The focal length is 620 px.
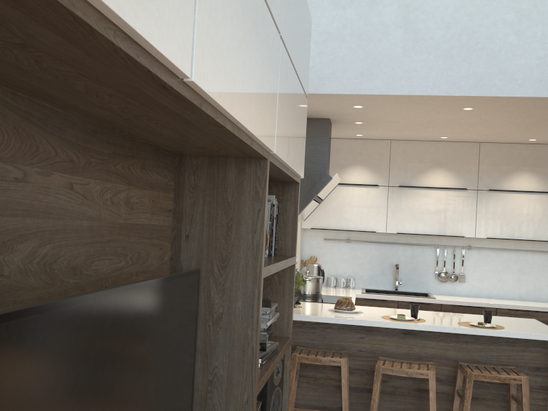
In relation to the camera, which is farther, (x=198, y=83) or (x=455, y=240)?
(x=455, y=240)

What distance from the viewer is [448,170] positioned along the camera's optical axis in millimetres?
6250

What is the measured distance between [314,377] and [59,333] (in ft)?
12.1

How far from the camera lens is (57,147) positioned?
50.5 inches

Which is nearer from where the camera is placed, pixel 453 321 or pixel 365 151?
pixel 453 321

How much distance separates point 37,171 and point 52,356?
0.38 m

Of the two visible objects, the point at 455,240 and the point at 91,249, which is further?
the point at 455,240

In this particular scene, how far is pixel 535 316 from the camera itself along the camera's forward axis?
5.82m

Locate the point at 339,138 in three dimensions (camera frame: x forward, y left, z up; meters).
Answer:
(6.42, -0.67, 0.69)

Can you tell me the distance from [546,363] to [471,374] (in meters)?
0.70

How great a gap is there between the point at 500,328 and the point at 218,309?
9.30ft

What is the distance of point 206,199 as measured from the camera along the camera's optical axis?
2064 millimetres

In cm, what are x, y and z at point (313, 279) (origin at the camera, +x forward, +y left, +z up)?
(543, -34, -65)

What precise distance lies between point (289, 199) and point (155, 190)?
1212 mm

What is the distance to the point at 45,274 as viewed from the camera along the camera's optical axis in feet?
4.11

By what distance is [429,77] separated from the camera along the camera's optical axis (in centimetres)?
427

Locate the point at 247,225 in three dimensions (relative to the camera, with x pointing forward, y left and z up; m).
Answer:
(2.04, 0.09, -0.07)

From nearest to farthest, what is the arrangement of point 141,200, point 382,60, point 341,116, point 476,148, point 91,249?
point 91,249 → point 141,200 → point 382,60 → point 341,116 → point 476,148

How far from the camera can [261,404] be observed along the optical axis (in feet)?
8.73

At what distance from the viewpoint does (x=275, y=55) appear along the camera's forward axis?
77.9 inches

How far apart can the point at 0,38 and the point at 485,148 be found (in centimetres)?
595

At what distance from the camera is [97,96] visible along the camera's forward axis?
1.13 metres

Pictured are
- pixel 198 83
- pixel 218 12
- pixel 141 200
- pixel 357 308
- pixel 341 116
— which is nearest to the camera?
pixel 198 83
